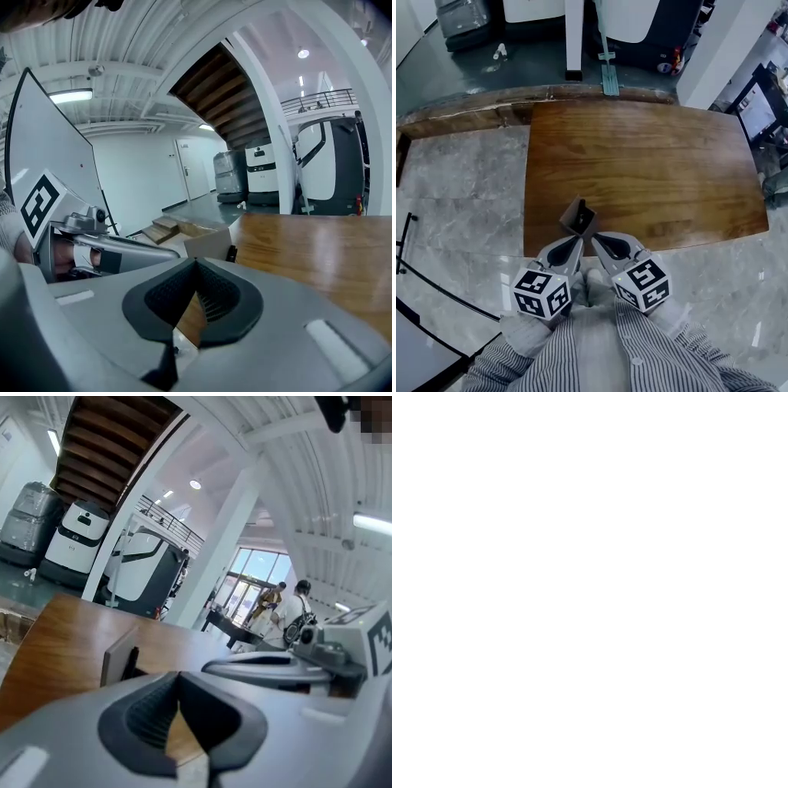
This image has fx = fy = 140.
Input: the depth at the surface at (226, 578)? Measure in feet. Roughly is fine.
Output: 24 ft
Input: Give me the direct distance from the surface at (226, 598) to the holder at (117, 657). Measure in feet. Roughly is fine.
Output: 22 ft
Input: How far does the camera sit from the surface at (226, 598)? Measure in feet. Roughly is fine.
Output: 22 ft
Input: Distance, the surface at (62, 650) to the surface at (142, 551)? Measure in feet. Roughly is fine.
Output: 4 ft
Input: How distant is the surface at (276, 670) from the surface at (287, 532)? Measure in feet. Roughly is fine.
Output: 10 ft
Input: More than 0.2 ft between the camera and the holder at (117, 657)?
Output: yes
